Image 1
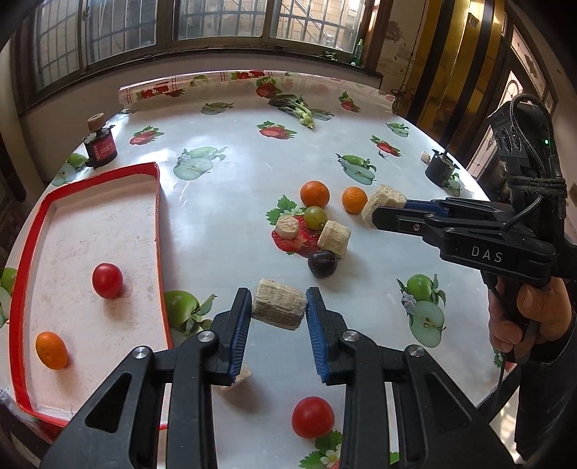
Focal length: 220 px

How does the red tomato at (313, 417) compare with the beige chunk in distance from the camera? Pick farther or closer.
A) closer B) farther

A)

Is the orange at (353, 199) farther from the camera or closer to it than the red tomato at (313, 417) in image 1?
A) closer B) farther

B)

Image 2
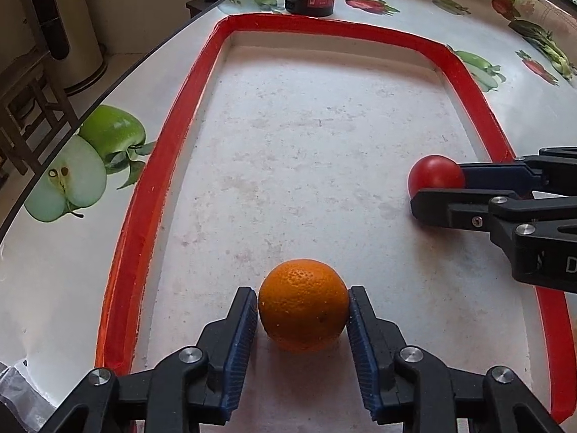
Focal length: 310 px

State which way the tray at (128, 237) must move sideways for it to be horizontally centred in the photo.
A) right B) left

A)

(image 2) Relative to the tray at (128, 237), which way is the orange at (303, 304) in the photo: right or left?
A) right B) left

A)

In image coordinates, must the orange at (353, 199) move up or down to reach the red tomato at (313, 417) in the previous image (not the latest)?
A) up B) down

B)

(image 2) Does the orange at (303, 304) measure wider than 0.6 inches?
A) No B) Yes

B)

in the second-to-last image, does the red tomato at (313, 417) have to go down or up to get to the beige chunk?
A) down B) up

B)

